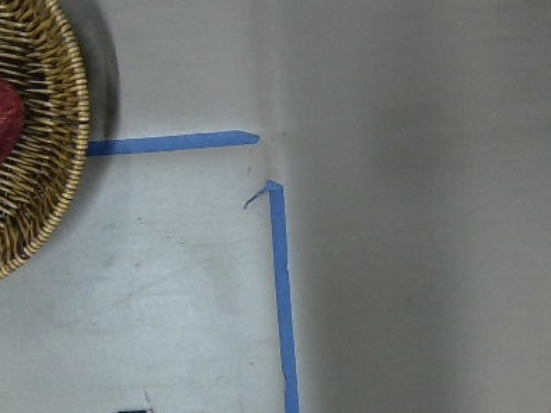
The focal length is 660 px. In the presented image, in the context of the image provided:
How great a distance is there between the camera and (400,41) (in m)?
0.425

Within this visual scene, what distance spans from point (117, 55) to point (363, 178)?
7.20 inches

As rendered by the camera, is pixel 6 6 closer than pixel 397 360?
Yes

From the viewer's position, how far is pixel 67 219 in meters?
0.455

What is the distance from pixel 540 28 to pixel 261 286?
0.251m

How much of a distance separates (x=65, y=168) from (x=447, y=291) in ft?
0.879

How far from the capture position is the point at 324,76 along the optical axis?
0.431 meters

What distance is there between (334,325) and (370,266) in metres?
0.049

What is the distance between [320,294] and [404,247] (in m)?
0.067

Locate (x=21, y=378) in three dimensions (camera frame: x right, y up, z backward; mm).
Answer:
(-184, -125, -477)

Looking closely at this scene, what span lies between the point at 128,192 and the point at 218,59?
10.9 centimetres

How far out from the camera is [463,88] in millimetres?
428

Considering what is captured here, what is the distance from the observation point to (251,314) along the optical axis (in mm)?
460

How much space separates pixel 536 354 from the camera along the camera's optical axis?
0.455 metres

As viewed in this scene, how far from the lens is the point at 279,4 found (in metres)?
0.425

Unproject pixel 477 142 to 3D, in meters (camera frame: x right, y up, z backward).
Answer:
(0.134, 0.043, -0.433)

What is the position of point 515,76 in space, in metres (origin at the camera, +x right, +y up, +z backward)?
(0.156, 0.085, -0.425)

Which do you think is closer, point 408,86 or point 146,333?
point 408,86

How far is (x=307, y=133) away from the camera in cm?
43.7

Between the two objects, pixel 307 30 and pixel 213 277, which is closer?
pixel 307 30

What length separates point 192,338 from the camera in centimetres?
46.5
